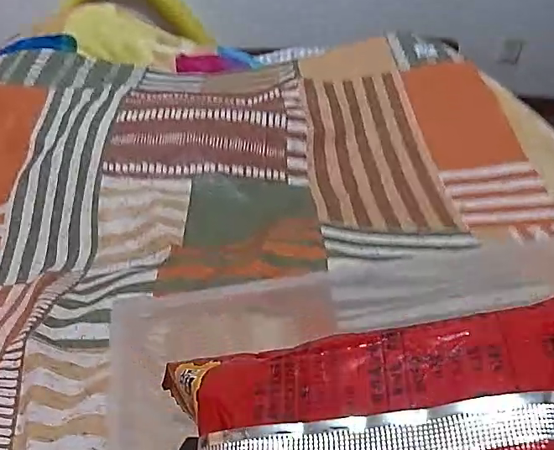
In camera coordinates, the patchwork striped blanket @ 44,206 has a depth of 0.45 meters.
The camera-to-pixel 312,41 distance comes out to 1.48 meters.
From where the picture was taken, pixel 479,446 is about 0.07 meters away.
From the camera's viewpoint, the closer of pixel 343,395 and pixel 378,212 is pixel 343,395.
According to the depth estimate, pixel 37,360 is 0.26 meters from the camera.
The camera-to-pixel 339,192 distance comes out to 0.46 meters.
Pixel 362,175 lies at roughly 0.48 meters from the camera.
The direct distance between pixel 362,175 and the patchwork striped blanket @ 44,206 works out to 0.30 meters.
